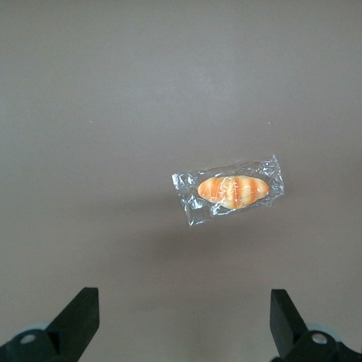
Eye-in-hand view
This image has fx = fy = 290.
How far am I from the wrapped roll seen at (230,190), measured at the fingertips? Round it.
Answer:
The gap between the jaw tips and the wrapped roll seen at (230,190) is about 40 centimetres.
